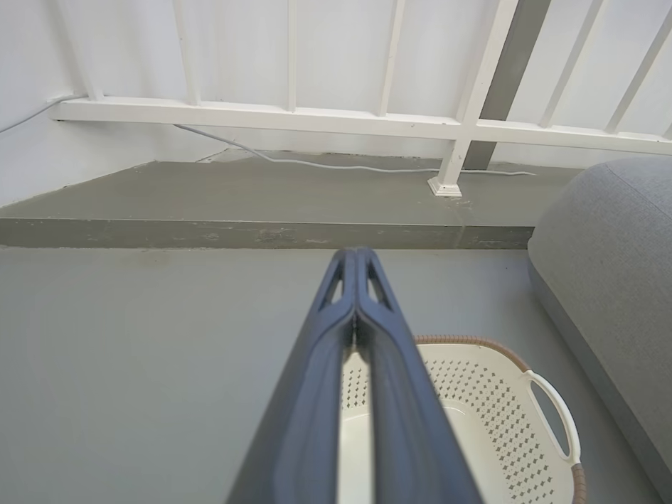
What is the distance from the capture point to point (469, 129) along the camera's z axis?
0.762 meters

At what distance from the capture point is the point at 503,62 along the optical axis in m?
0.848

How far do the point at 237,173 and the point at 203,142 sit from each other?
0.430 feet

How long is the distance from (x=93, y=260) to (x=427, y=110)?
0.902 metres

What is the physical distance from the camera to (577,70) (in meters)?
0.700

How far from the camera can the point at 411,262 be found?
0.778m

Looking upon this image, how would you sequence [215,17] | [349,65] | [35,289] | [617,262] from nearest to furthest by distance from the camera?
[617,262] → [35,289] → [215,17] → [349,65]

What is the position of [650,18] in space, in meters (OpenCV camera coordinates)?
(0.808, -0.600, 0.818)

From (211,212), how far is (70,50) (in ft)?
1.249

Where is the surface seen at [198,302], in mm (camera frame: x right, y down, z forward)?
(-255, 93, 652)

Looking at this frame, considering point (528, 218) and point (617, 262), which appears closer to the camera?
point (617, 262)

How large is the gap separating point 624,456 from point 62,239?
3.493 feet

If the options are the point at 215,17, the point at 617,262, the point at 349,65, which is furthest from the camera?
the point at 349,65

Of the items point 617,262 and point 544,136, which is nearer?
point 617,262

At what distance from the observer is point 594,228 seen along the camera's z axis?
51.3 cm

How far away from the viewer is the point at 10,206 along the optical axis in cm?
67.9

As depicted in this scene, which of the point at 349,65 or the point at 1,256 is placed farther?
the point at 349,65

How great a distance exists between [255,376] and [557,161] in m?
1.075

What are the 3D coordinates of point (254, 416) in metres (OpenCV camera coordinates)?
(-0.119, 0.240, 0.514)

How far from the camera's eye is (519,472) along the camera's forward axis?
0.440 m

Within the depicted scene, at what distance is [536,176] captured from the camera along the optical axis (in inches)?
39.08

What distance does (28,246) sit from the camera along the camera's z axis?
70.1 centimetres

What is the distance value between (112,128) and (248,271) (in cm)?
44.2
